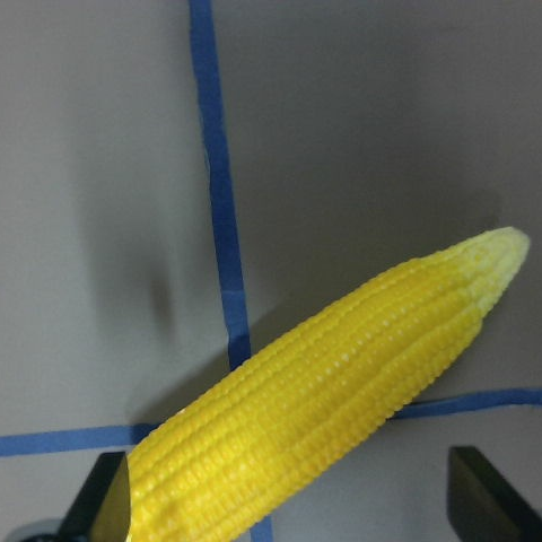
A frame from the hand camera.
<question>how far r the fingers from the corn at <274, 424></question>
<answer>24mm.</answer>
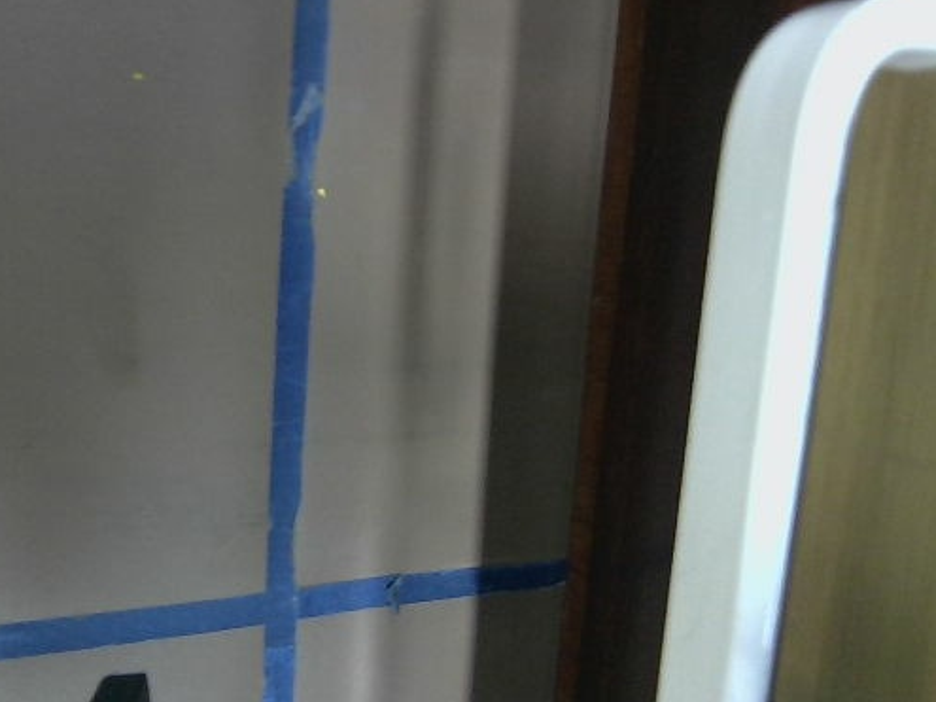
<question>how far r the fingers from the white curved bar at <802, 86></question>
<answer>119mm.</answer>
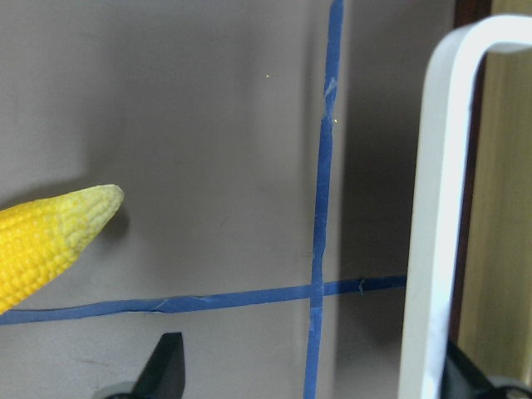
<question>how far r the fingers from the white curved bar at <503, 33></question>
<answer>143mm.</answer>
